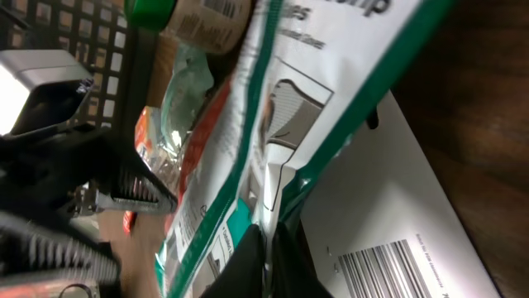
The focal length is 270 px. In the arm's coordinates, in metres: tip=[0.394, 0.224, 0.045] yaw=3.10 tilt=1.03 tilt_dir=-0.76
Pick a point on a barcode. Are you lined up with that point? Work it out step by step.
Barcode: pixel (381, 271)
Going straight down, the gripper lands at: (351, 233)
Offset right in the picture ≈ 0.015 m
Offset up in the picture ≈ -0.014 m
Picture right, in the arm's axes = (cos(yaw), sin(yaw)) = (cos(3.10), sin(3.10)) = (-0.999, 0.042)
Picture up, in the arm's axes = (-sin(yaw), cos(yaw)) = (-0.042, -0.999)
Move = offset right * picture right + offset up * picture up = 0.015 * (-0.999, 0.042) + (-0.014) * (-0.042, -0.999) = (-0.014, 0.015) m
Target = tip + move = (0.394, 0.224) + (-0.014, 0.015) = (0.380, 0.239) m
Length of the move = sqrt((-0.014)^2 + 0.015^2) = 0.021 m
Lined up (within 0.02 m)? 0.021 >= 0.02, so no
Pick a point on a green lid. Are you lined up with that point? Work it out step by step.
Green lid: pixel (147, 12)
Going straight down, the gripper lands at: (351, 233)
Offset right in the picture ≈ -0.100 m
Offset up in the picture ≈ 0.140 m
Picture right, in the arm's axes = (cos(yaw), sin(yaw)) = (cos(3.10), sin(3.10)) = (-0.999, 0.042)
Picture up, in the arm's axes = (-sin(yaw), cos(yaw)) = (-0.042, -0.999)
Move = offset right * picture right + offset up * picture up = -0.100 * (-0.999, 0.042) + 0.140 * (-0.042, -0.999) = (0.094, -0.144) m
Target = tip + move = (0.394, 0.224) + (0.094, -0.144) = (0.488, 0.080) m
Length of the move = sqrt(0.094^2 + (-0.144)^2) = 0.172 m
Lined up (within 0.02 m)? 0.172 >= 0.02, so no
